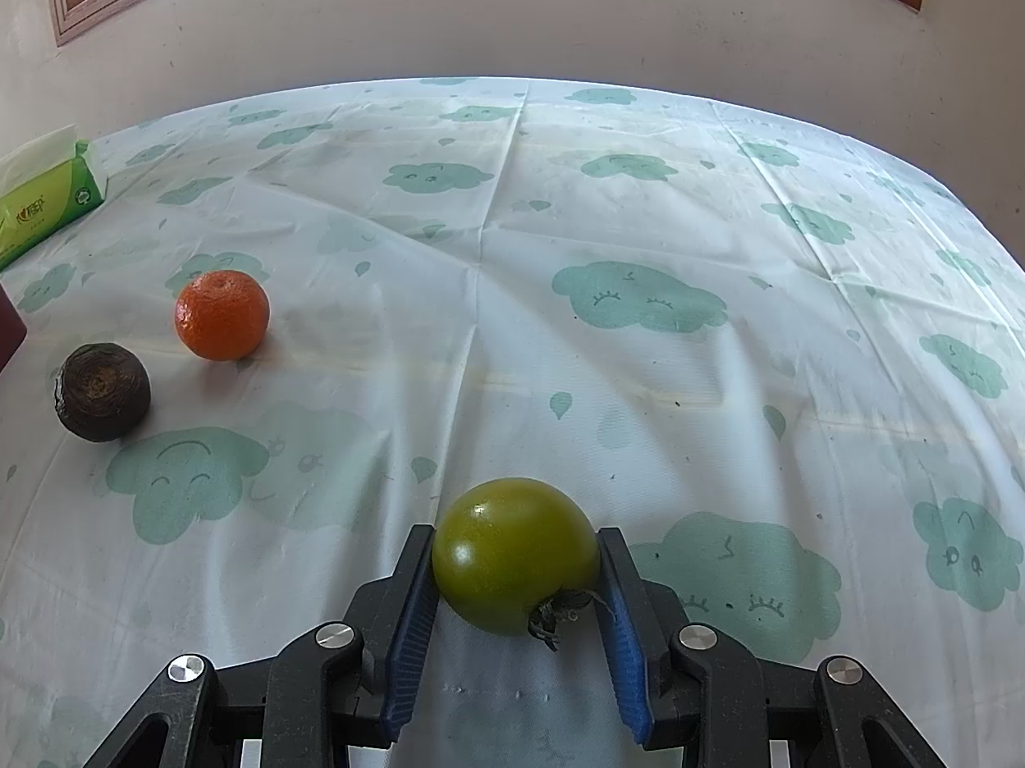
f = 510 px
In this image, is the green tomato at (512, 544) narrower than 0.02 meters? No
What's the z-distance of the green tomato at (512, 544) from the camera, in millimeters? 97 millimeters
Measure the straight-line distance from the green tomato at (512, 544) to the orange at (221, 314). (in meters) 0.135 meters
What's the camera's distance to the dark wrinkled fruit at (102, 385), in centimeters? 13.9 centimeters
